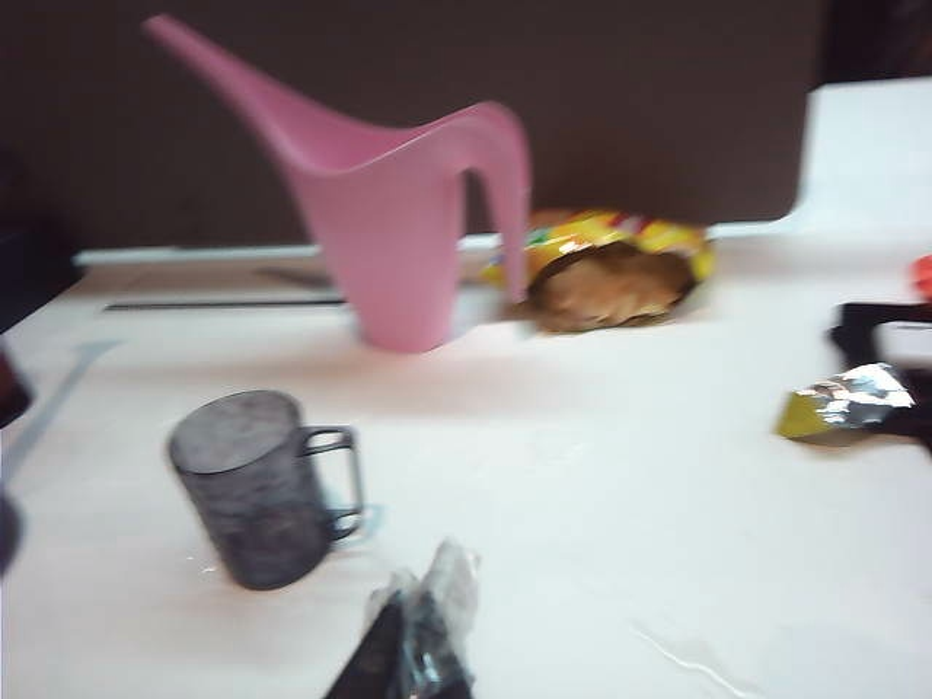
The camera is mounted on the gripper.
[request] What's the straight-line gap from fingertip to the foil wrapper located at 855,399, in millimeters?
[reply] 438 mm
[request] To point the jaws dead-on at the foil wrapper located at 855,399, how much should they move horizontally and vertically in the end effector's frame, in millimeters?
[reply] 258 mm right and 181 mm down
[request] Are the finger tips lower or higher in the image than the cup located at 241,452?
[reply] lower
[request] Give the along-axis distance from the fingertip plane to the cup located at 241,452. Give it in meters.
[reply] 0.225 m
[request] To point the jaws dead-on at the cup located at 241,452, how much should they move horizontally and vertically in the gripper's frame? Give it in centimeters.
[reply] 12.8 cm left and 16.5 cm down
